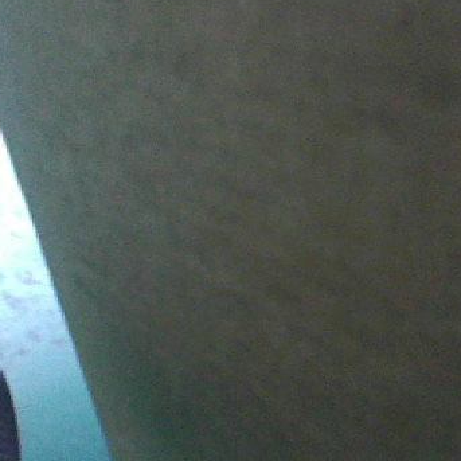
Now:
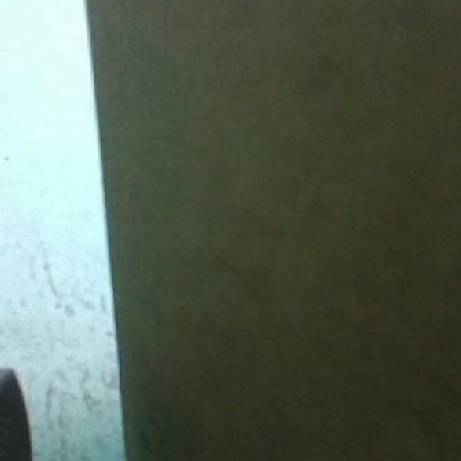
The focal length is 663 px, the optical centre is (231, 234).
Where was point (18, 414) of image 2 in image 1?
on the gripper
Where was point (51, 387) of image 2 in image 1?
out of view
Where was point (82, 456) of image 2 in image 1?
[14, 352]
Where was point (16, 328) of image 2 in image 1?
out of view
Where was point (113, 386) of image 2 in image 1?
[29, 283]
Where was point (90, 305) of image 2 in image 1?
out of view
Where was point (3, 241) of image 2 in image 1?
out of view
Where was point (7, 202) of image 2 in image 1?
out of view
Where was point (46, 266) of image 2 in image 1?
out of view
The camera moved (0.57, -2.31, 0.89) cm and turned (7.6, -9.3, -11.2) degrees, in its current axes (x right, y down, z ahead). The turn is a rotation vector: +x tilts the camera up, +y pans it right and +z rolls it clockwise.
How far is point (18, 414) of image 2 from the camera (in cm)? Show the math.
Same point in image 1: it moves with the camera, so can't triangulate
Estimated depth ≈ 11.3 cm
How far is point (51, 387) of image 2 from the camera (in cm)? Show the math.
Same point in image 1: out of view, so can't triangulate
Estimated depth ≈ 34.2 cm
